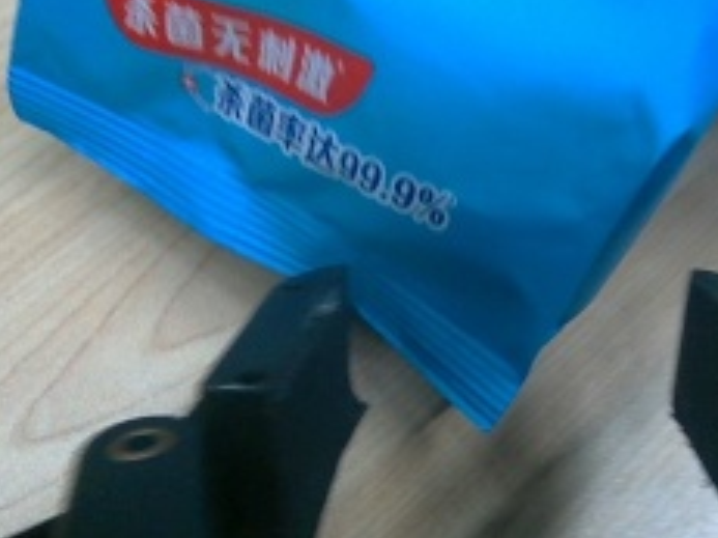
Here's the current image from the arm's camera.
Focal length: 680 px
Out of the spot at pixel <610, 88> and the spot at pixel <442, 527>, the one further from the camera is the spot at pixel <442, 527>.
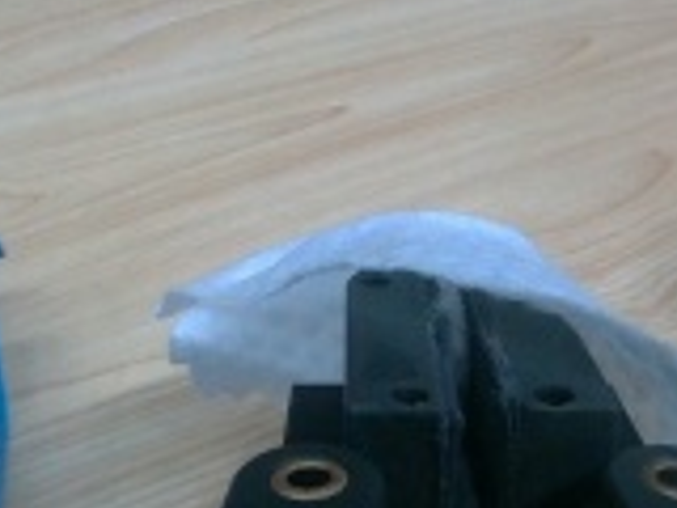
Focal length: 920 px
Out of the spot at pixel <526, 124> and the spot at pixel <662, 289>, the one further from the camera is the spot at pixel <526, 124>.
